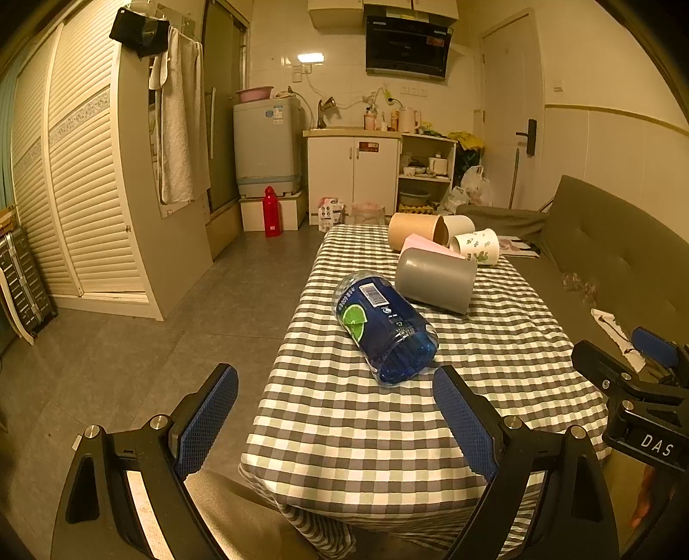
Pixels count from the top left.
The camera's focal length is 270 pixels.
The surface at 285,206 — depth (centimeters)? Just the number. 196.6
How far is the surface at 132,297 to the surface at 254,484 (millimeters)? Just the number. 1307
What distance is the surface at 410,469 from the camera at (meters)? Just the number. 0.162
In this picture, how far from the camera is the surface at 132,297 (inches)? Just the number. 41.6
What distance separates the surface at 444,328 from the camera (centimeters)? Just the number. 30.3
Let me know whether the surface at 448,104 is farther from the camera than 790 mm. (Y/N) Y
